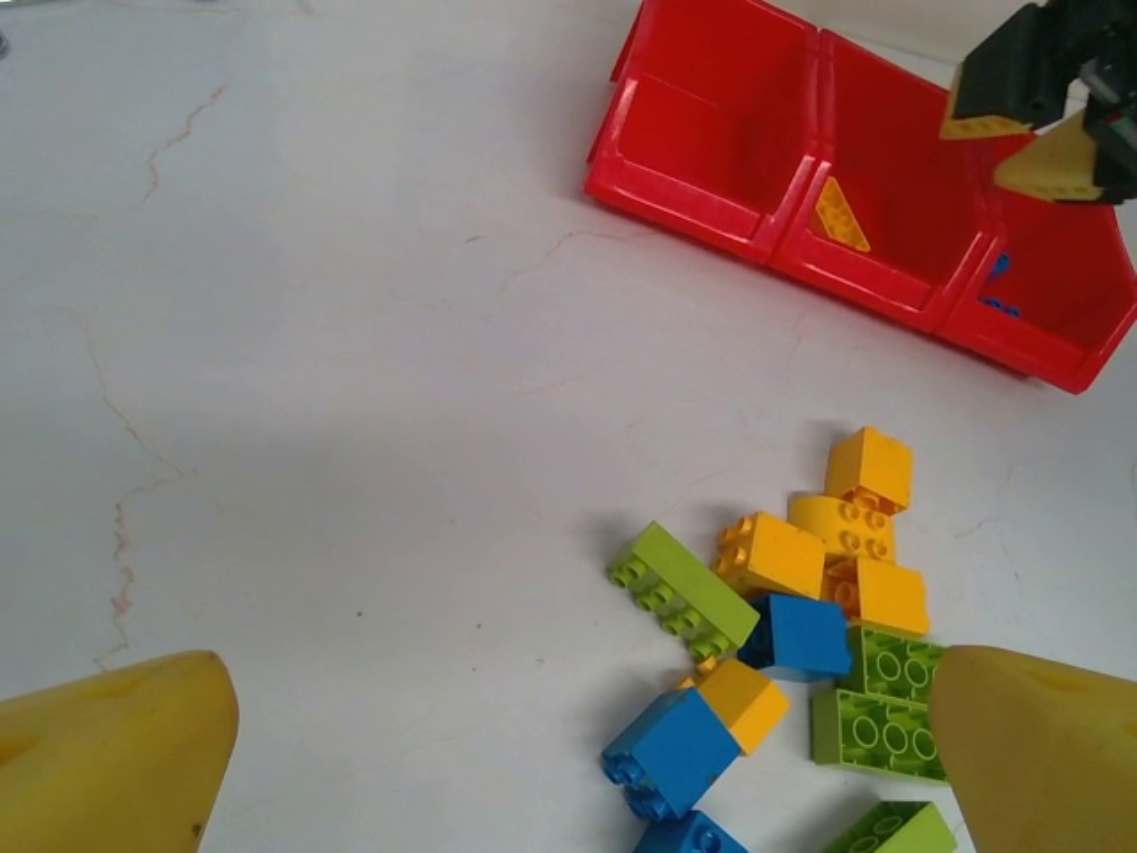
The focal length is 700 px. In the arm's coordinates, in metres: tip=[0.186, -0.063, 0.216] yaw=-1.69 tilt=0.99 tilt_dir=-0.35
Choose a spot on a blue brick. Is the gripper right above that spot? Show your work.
Blue brick: at (668, 756)
Where the gripper would land: (403, 767)
Gap right in the image ≈ 0.096 m
Gap up in the image ≈ 0.003 m
Image right, in the arm's axes = (cos(yaw), sin(yaw)) = (cos(-1.69), sin(-1.69)) = (-0.119, -0.993)
Image up, in the arm's axes = (-sin(yaw), cos(yaw)) = (0.993, -0.119)
Move = gap right × image right + gap up × image up = 0.096 × (-0.119, -0.993) + 0.003 × (0.993, -0.119) = (-0.008, -0.096) m
New position = tip + move = (0.186, -0.063) + (-0.008, -0.096) = (0.178, -0.159) m
Length of the move = √((-0.008)² + (-0.096)²) = 0.096 m
Lined up (within 0.02 m)? 0.096 ≥ 0.02, so no
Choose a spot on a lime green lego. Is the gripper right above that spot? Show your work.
Lime green lego: at (697, 608)
Where the gripper would land: (403, 767)
Gap right in the image ≈ 0.115 m
Gap up in the image ≈ 0.061 m
Image right, in the arm's axes = (cos(yaw), sin(yaw)) = (cos(-1.69), sin(-1.69)) = (-0.119, -0.993)
Image up, in the arm's axes = (-sin(yaw), cos(yaw)) = (0.993, -0.119)
Move = gap right × image right + gap up × image up = 0.115 × (-0.119, -0.993) + 0.061 × (0.993, -0.119) = (0.047, -0.121) m
New position = tip + move = (0.186, -0.063) + (0.047, -0.121) = (0.233, -0.184) m
Length of the move = √(0.047² + (-0.121)²) = 0.130 m
Lined up (within 0.02 m)? 0.130 ≥ 0.02, so no
